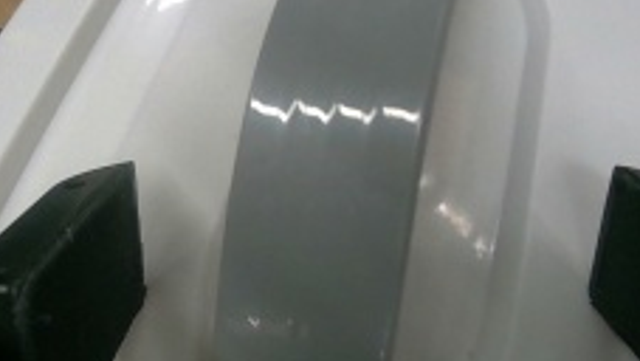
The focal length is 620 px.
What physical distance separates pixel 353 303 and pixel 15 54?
109 mm

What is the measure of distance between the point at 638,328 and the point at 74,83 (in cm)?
12.7

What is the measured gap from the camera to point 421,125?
0.08 metres

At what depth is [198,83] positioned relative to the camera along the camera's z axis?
146 millimetres

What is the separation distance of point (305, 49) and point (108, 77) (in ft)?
0.24

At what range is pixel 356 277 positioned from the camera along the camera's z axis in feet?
0.27

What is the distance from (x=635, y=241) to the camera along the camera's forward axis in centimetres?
8.4

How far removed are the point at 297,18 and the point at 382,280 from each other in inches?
1.63

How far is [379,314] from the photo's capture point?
3.16 inches

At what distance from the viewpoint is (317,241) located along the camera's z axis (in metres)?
0.08

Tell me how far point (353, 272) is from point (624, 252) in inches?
1.53

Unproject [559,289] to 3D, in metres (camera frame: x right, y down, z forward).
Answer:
(0.039, 0.018, 0.102)

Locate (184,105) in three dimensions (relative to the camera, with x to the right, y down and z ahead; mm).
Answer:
(-32, -18, 143)

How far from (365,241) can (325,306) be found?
0.033ft

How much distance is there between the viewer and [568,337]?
9.6cm

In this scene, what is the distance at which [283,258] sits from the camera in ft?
0.27

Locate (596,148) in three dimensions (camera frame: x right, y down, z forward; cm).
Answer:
(6.1, -0.7, 13.7)

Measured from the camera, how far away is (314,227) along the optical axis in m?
0.08
